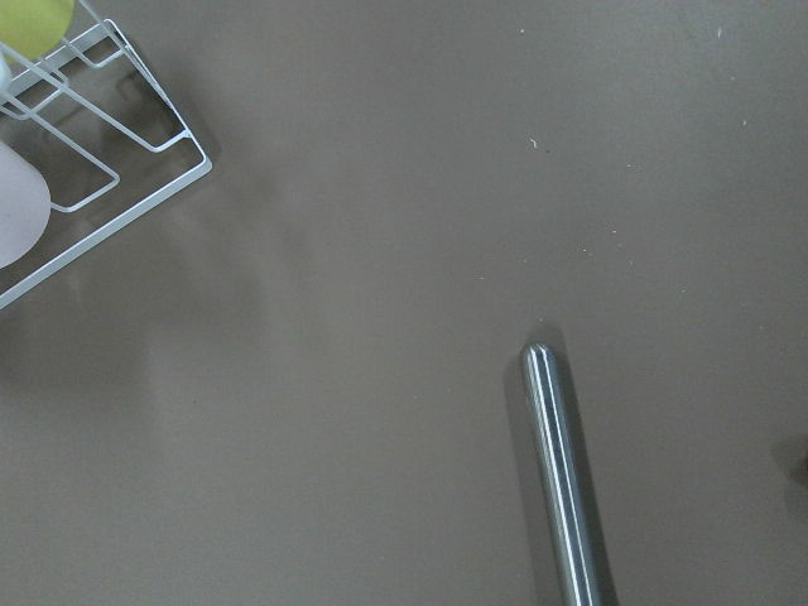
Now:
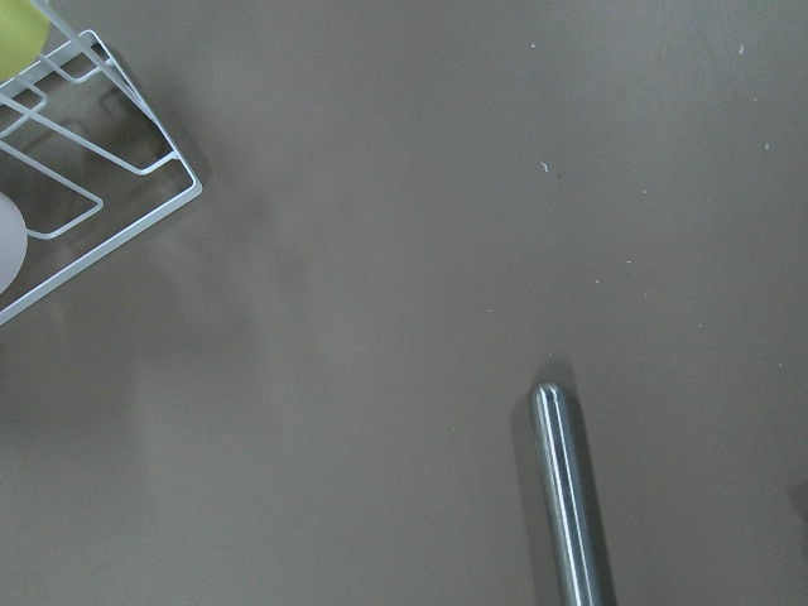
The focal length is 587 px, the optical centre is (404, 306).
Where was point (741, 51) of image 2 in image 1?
[719, 34]
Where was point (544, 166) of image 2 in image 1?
[534, 142]
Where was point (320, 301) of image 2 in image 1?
[322, 269]
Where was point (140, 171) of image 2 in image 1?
[155, 148]
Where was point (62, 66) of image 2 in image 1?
[84, 52]
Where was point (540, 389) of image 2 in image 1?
[531, 349]
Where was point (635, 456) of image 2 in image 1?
[622, 414]
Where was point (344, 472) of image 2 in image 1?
[345, 430]
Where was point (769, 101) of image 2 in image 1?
[746, 80]
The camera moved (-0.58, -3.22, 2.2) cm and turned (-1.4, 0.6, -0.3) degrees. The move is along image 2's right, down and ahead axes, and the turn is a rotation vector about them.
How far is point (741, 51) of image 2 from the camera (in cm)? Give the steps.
In image 1: (719, 34)
Lens distortion: small
Without the rotation = (719, 34) rotated by (1.4, -0.6, 0.3) degrees = (716, 20)
Disparity in y = 20 - 51 = -31 px
Pixels from centre = 20 - 306 = -286 px
Depth = (focal length * move down - pixels from centre * move ahead) / disparity = (587 * (-3.22) - (-286) * 2.2) / (-31) = (-1890.14 - (-629.2)) / (-31) = -1260.94 / (-31) = 40.7 cm
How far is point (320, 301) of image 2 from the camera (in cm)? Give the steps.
In image 1: (322, 269)
Lens distortion: small
Without the rotation = (322, 269) rotated by (1.4, -0.6, 0.3) degrees = (316, 254)
Disparity in y = 254 - 301 = -47 px
Pixels from centre = 254 - 306 = -52 px
Depth = (focal length * move down - pixels from centre * move ahead) / disparity = (587 * (-3.22) - (-52) * 2.2) / (-47) = (-1890.14 - (-114.4)) / (-47) = -1775.74 / (-47) = 37.8 cm
